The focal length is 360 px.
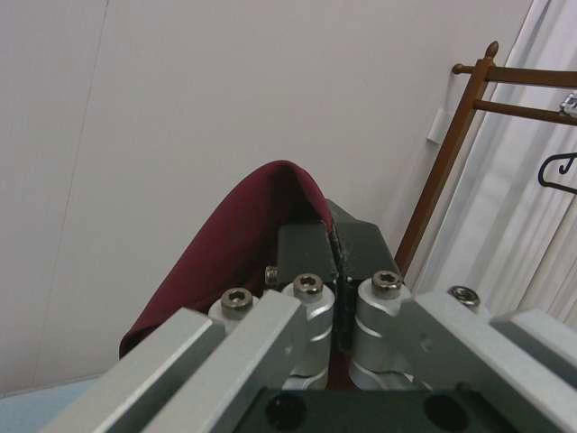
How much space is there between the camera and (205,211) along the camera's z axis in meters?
0.736

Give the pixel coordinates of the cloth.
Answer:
[236, 242]
